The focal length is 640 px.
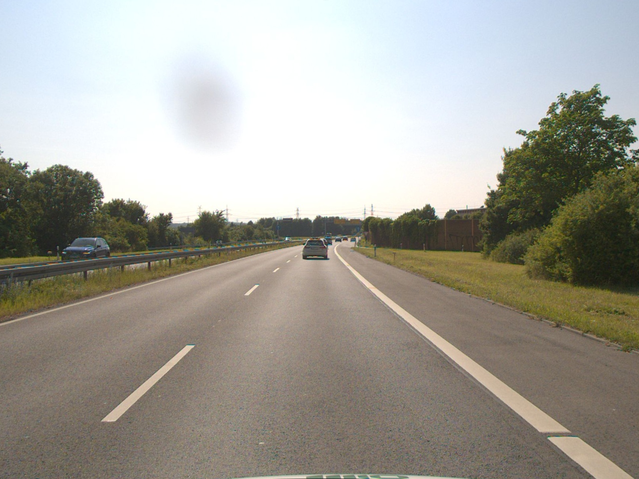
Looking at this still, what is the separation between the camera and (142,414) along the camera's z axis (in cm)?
566

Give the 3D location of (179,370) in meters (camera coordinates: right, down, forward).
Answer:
(-1.64, 1.47, 7.58)

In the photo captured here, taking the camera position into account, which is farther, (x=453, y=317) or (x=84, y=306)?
(x=84, y=306)

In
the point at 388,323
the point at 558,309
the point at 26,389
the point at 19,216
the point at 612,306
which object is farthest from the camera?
the point at 19,216

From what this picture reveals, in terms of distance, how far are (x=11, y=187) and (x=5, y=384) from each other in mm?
57973

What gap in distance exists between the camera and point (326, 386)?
6.86 metres

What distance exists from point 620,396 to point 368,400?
8.38 ft

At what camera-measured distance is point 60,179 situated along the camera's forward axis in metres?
72.1

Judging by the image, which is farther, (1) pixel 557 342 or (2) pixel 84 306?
(2) pixel 84 306

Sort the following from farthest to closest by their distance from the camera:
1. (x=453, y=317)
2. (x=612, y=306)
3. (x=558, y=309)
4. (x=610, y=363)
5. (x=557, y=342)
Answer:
(x=612, y=306) → (x=558, y=309) → (x=453, y=317) → (x=557, y=342) → (x=610, y=363)

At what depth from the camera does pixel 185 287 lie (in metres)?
20.9

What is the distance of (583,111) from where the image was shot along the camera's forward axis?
32.6 metres

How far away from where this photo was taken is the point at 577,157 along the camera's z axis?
1231 inches

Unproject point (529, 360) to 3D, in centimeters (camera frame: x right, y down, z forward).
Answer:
(276, 152, 846)

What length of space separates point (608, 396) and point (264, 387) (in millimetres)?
3520

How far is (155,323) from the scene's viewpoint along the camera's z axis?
11838 mm

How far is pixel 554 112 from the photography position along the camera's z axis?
33938 mm

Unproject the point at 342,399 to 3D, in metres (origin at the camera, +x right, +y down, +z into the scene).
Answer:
(0.23, 1.52, 6.45)

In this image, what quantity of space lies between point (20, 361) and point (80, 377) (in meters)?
1.49

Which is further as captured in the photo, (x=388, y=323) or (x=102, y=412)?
(x=388, y=323)

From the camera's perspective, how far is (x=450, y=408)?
6.06 metres

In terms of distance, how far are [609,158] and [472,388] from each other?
2764 centimetres

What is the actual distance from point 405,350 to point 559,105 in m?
28.0
